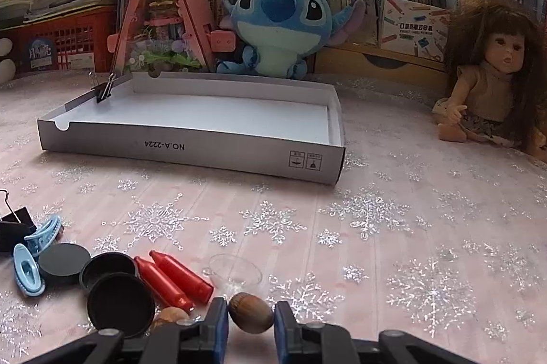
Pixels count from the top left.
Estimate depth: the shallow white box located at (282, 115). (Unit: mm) That's 426 millimeters.
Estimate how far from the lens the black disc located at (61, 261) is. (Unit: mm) Close to 189 millimeters.
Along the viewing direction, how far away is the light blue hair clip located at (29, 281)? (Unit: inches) Maybe 7.0 inches.
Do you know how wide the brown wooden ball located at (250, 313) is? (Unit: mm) Something like 21 millimeters.
